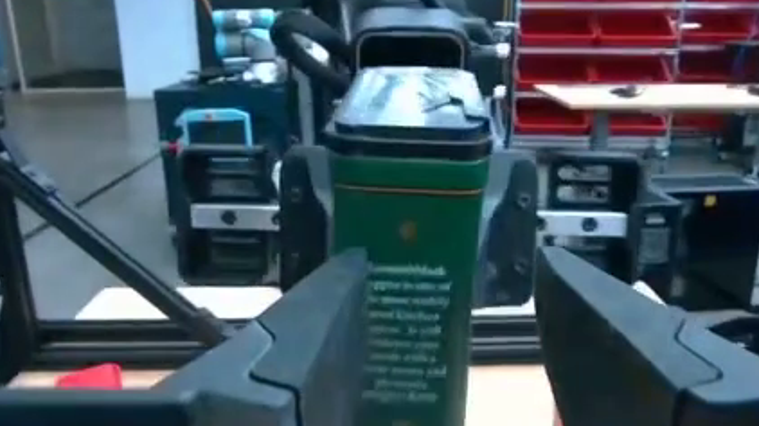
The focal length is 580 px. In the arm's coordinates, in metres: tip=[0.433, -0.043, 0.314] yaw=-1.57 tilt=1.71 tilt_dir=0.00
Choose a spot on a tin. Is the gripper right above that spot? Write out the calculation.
Tin: pixel (412, 257)
Spot straight below the gripper: (452, 297)
Gap right in the picture ~ -0.007 m
Gap up in the picture ~ 0.001 m
Picture right, in the arm's axes = (cos(yaw), sin(yaw)) = (cos(-1.57), sin(-1.57)) = (0.001, -1.000)
Picture up, in the arm's axes = (-sin(yaw), cos(yaw)) = (1.000, 0.001)
Move = gap right * picture right + gap up * picture up = -0.007 * (0.001, -1.000) + 0.001 * (1.000, 0.001) = (0.001, 0.007) m
Target = tip + move = (0.433, -0.043) + (0.001, 0.007) = (0.434, -0.036) m
Distance to move = sqrt(0.001**2 + 0.007**2) = 0.007 m
Lined up (within 0.02 m)? 0.007 < 0.02, so yes
